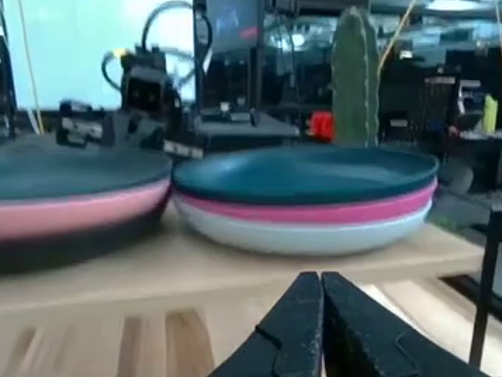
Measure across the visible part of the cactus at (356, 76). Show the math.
Physical size ≈ 6.3 cm
Edge pixels: (332, 76), (377, 76)
Size in pixels = 377 − 332 = 45 px
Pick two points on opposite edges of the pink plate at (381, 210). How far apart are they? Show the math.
Physical size ≈ 14.4 cm
Edge pixels: (208, 212), (431, 200)
Size in pixels = √((431 − 208)² + (212 − 200)²) = 223 px
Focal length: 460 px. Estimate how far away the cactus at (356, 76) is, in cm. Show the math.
Depth = focal length × physical size ÷ size in pixels = 460 × 6.3 ÷ 45 = 64.4 cm
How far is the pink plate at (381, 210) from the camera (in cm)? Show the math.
Depth = focal length × physical size ÷ size in pixels = 460 × 14.4 ÷ 223 = 29.7 cm
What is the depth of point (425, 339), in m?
0.07
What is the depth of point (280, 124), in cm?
121.6
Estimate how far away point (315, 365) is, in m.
0.06
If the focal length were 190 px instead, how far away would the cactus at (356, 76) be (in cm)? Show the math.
Depth = focal length × physical size ÷ size in pixels = 190 × 6.3 ÷ 45 = 26.6 cm
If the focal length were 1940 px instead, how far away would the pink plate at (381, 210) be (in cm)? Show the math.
Depth = focal length × physical size ÷ size in pixels = 1940 × 14.4 ÷ 223 = 125.3 cm
